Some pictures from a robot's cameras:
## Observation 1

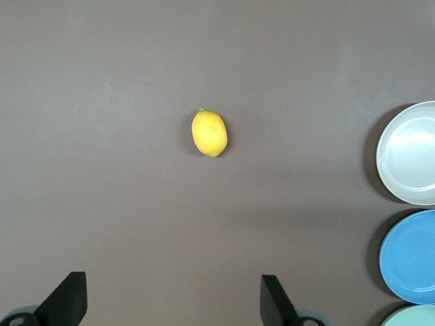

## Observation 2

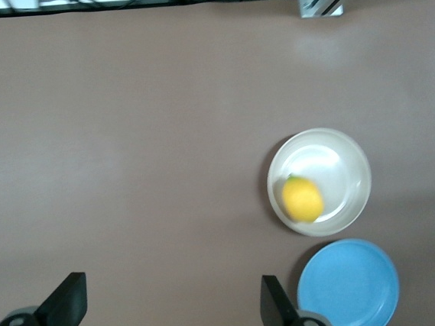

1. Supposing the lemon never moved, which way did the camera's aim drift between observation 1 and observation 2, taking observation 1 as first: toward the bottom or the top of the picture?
the top
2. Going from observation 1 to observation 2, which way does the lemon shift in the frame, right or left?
right
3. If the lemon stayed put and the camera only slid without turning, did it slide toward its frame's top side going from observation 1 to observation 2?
yes
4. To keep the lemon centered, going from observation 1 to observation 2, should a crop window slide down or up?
down
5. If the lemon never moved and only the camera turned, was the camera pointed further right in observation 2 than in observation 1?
no
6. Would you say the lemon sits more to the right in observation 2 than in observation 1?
yes
